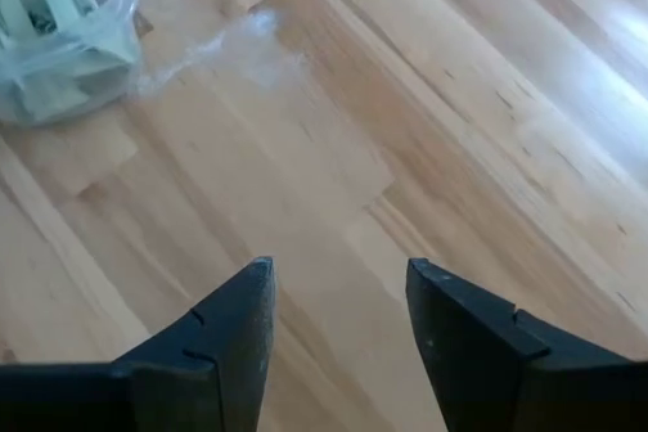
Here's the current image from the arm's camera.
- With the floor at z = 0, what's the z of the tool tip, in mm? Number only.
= 74
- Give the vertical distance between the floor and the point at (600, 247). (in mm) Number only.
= 0
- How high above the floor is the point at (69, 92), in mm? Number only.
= 18
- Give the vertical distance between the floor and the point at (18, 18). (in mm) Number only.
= 34
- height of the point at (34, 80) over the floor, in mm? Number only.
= 28
